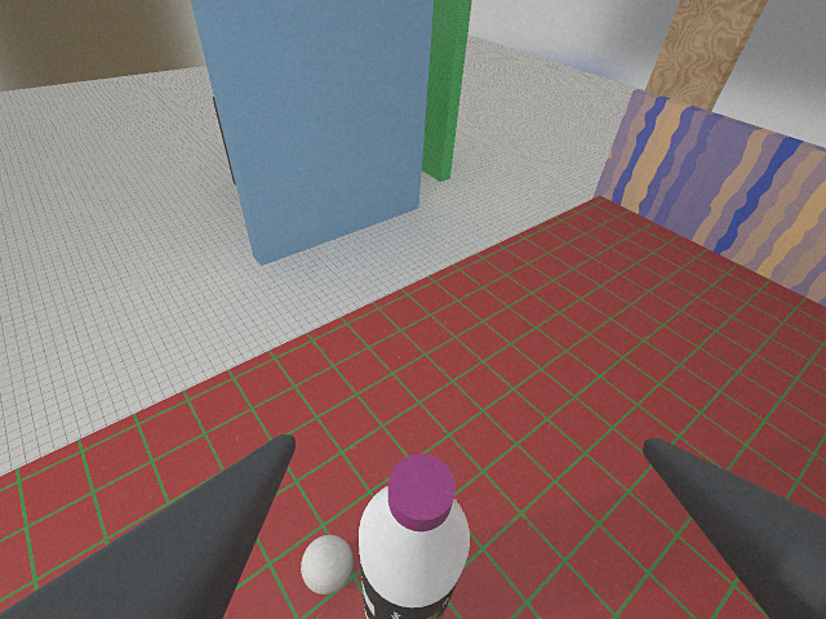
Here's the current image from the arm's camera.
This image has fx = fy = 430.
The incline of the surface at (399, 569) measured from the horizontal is 66°.
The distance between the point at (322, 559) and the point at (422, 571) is 13.1 cm.
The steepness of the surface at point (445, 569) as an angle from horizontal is 66°.
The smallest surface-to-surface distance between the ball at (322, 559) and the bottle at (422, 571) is 1.1 cm.
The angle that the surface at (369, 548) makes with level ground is 66°.
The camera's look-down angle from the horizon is 44°.
